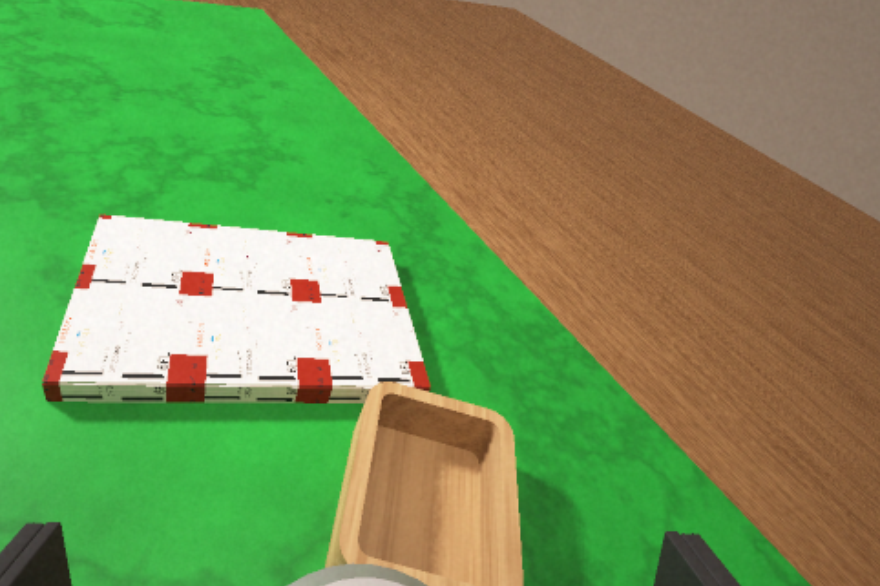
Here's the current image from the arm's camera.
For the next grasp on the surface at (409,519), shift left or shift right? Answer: Hmm, right.
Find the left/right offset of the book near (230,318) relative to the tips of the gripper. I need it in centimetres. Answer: Probably 7.8 cm left.
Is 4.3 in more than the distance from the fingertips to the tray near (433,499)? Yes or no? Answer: no
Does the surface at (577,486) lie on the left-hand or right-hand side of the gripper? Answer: right
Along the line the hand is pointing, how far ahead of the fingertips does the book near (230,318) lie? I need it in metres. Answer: 0.207 m ahead.
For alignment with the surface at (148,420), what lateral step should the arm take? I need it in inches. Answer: 4.2 in left to line up with the surface at (148,420).
